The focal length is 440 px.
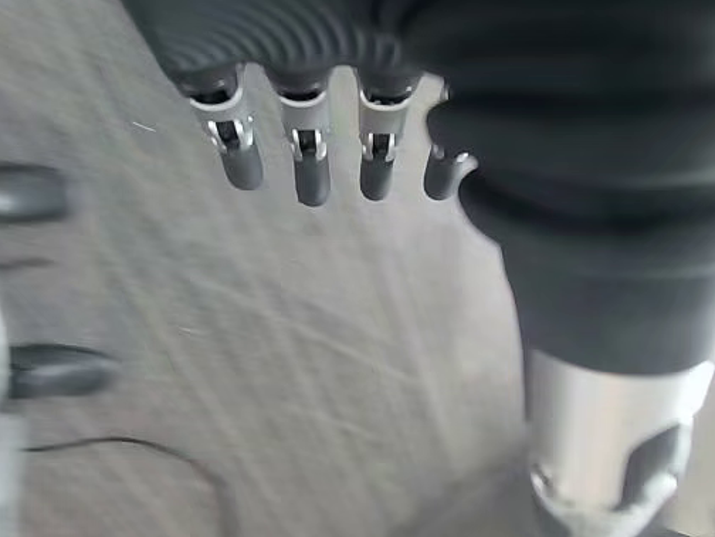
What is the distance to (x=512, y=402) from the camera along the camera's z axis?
1.110 m

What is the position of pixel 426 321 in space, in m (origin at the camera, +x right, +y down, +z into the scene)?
(0.144, 0.113, 0.909)

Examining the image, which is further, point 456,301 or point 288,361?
point 456,301

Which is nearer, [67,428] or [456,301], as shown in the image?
[67,428]

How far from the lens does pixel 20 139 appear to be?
54.9 cm

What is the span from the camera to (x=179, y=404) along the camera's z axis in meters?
0.701

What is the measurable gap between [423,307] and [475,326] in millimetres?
167

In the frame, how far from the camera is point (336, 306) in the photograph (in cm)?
79.9

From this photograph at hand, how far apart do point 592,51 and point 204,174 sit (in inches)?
25.76

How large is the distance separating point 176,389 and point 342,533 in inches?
19.40

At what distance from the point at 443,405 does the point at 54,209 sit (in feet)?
2.626

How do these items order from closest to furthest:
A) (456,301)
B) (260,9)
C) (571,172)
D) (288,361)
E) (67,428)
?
(571,172) < (260,9) < (67,428) < (288,361) < (456,301)

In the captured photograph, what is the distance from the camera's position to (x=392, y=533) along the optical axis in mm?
982

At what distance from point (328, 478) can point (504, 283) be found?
56.4 centimetres

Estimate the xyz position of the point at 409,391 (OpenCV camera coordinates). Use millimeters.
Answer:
(111, 264, 927)

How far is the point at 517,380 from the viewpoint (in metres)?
1.102

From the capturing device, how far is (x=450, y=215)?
34.57 inches

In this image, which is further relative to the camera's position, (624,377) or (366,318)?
(366,318)

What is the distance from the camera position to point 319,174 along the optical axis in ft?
0.610

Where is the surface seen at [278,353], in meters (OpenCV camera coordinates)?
(-0.134, 0.147, 0.763)

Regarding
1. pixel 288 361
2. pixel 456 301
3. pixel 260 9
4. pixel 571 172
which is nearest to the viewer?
pixel 571 172

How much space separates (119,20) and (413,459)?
0.929 metres

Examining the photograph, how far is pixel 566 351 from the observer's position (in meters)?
0.061
